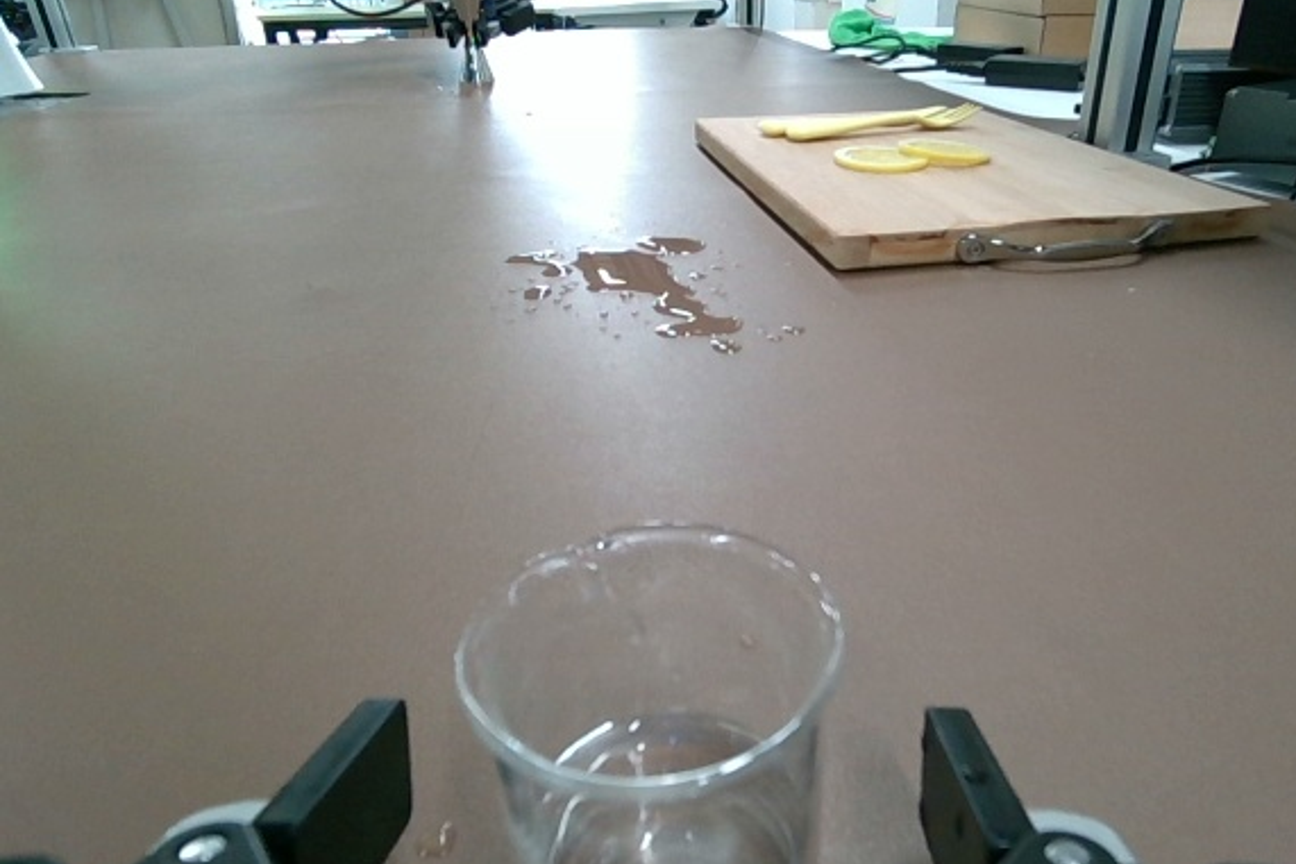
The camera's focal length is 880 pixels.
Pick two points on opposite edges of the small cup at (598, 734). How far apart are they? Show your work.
Actual size ≈ 6.2 cm
Endpoints: (480, 734), (815, 734)
Size in pixels = 815 − 480 = 335 px
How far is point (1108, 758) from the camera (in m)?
0.166
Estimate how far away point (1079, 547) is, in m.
0.223
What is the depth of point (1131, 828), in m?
0.152
